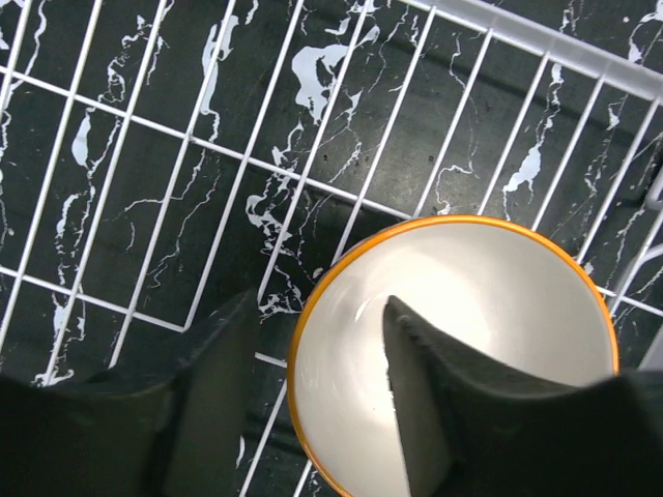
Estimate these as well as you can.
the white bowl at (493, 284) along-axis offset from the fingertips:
12 mm
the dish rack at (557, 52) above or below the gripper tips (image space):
above
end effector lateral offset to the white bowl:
right by 69 mm
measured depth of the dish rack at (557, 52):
212 mm
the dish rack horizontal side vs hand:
right
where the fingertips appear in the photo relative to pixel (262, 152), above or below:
below
